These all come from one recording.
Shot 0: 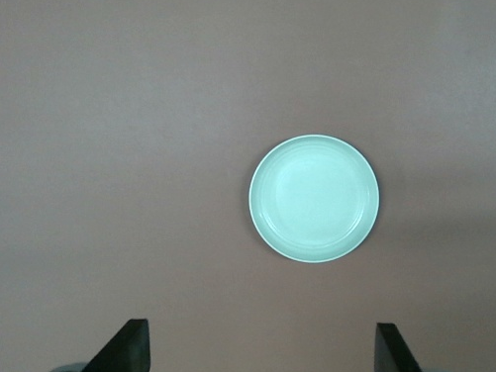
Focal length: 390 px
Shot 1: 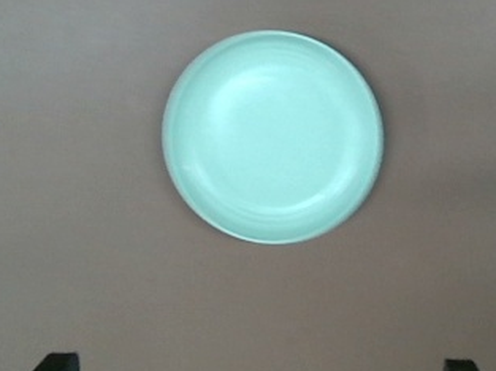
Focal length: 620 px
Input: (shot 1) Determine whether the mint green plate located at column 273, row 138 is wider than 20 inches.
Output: No.
